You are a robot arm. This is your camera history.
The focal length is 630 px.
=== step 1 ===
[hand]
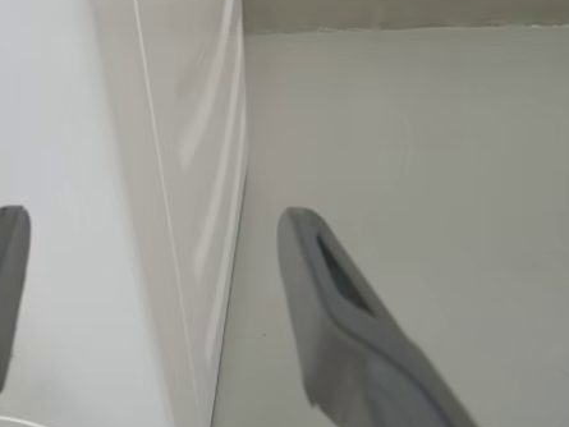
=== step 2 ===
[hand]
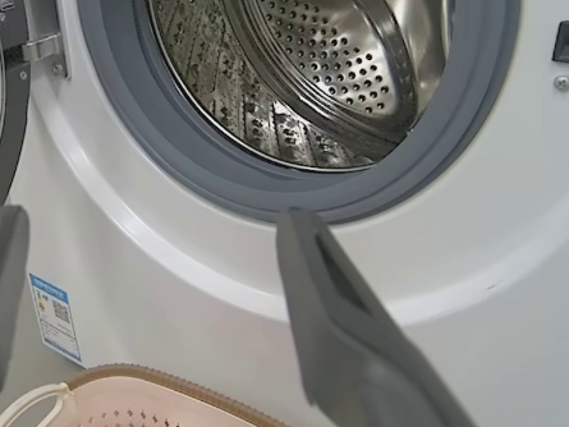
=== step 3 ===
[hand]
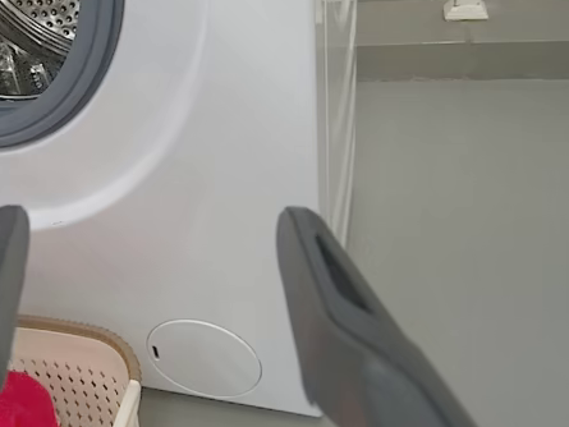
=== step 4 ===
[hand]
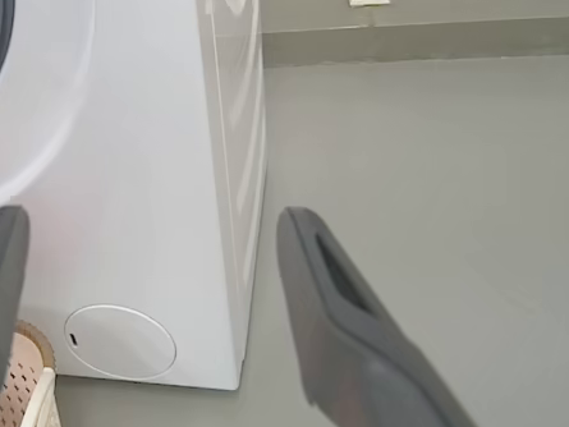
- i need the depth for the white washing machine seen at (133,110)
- roughly 0.411 meters
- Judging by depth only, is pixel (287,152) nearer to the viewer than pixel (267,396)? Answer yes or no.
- no
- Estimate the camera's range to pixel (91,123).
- roughly 0.418 meters
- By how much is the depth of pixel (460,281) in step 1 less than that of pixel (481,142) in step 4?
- 0.336 meters
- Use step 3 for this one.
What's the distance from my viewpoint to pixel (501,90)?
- roughly 1.112 meters
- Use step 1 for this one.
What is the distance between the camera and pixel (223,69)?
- roughly 0.472 meters
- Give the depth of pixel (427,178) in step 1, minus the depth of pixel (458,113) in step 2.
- 0.327 meters
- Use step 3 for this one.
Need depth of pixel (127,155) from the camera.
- roughly 0.471 meters
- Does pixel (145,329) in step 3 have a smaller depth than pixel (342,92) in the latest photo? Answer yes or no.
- yes
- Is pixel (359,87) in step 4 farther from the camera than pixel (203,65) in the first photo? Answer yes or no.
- yes
